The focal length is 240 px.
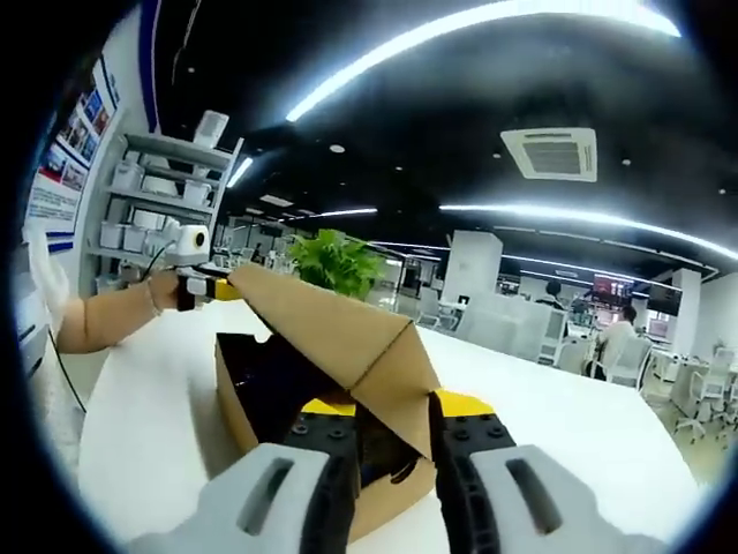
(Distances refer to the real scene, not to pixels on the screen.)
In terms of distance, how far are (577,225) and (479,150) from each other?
262.1 centimetres

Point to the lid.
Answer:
(346,329)

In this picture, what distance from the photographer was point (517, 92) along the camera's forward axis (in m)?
1.352

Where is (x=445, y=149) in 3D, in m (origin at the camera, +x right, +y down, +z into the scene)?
(0.680, -1.598, 2.584)

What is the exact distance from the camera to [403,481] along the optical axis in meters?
0.129

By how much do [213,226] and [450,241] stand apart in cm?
463.2

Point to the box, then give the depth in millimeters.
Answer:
[236,404], 167 millimeters

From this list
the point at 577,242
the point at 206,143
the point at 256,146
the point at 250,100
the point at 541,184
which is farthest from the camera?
the point at 577,242

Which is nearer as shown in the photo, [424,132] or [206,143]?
[206,143]

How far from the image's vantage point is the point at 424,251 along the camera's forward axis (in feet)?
17.569

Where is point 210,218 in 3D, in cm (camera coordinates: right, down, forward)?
(-174.6, -60.6, 182.6)

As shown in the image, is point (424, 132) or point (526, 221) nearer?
point (424, 132)

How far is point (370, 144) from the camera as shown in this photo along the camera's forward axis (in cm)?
285.4

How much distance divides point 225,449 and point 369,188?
14.873 feet

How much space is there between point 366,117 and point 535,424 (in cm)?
292.6

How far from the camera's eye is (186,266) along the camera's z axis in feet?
0.903

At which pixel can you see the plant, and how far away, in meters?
(334, 260), 0.803 meters

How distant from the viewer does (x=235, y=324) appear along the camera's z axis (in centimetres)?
57.0

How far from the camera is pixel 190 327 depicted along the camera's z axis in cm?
43.8

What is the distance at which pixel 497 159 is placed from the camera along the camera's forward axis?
8.034 feet
